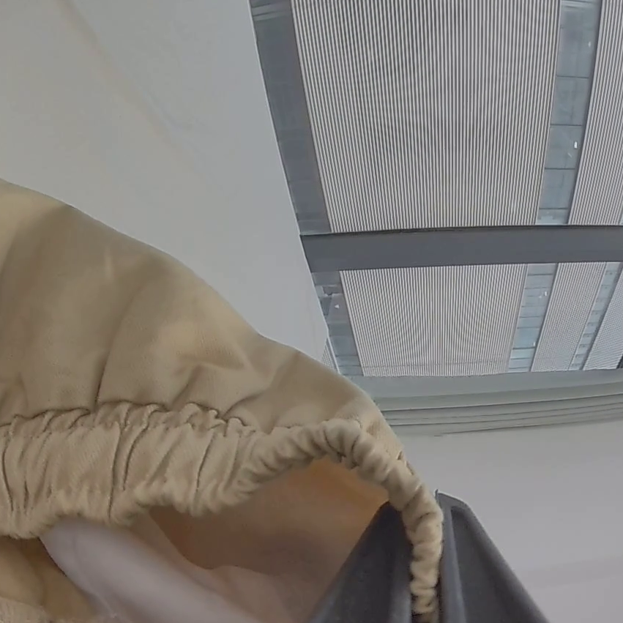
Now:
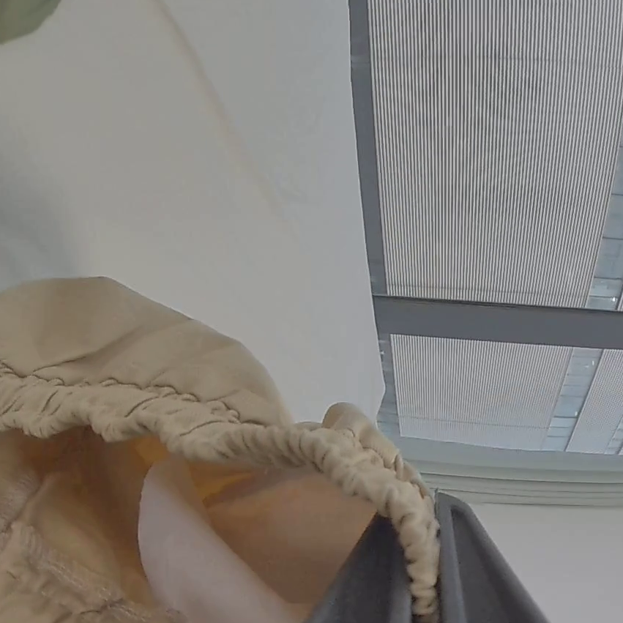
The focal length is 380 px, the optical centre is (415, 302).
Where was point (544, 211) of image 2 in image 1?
[480, 142]
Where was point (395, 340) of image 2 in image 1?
[344, 278]
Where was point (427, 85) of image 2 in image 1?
[348, 20]
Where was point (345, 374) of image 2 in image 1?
[289, 323]
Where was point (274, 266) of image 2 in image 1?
[190, 205]
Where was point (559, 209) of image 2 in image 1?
[496, 138]
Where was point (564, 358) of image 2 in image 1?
[515, 292]
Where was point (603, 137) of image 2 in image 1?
[535, 61]
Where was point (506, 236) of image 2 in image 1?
[444, 171]
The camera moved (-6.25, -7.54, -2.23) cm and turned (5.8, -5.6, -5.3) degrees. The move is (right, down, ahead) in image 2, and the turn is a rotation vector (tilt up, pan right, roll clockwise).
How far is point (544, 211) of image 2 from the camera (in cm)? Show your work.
Match in image 1: (480, 142)
Lens distortion: too large to triangulate
Depth by eye ≈ 125.7 cm
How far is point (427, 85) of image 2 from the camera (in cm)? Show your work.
Match in image 1: (348, 20)
Lens distortion: too large to triangulate
Depth by eye ≈ 107.2 cm
